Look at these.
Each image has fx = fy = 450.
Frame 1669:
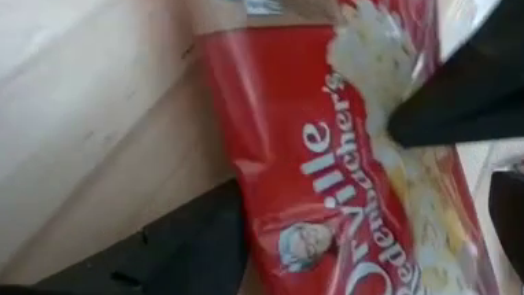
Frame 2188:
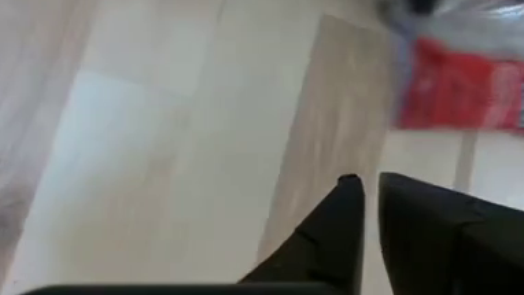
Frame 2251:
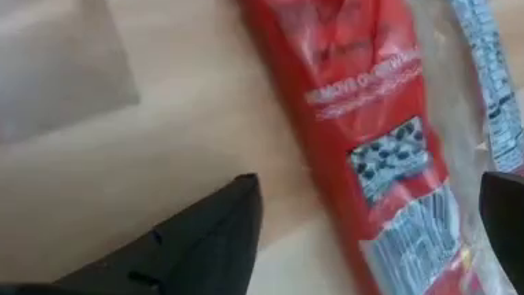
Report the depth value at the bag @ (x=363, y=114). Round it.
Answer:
12 cm
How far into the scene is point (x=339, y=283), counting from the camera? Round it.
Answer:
14 cm
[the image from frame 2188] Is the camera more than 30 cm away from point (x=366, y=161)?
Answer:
No
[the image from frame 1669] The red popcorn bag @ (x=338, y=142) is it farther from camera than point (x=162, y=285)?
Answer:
Yes
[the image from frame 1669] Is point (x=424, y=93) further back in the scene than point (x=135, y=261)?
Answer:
Yes
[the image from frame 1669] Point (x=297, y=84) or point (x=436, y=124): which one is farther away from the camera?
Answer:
Point (x=436, y=124)
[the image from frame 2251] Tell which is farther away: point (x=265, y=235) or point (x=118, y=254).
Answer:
Point (x=265, y=235)
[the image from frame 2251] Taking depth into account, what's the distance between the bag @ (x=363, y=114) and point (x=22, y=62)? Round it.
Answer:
8 cm
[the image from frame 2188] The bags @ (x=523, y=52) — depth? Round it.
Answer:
22 cm
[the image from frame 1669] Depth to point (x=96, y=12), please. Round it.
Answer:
8 cm
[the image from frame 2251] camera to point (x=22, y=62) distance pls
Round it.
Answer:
9 cm
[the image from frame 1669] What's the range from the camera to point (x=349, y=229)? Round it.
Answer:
11 cm
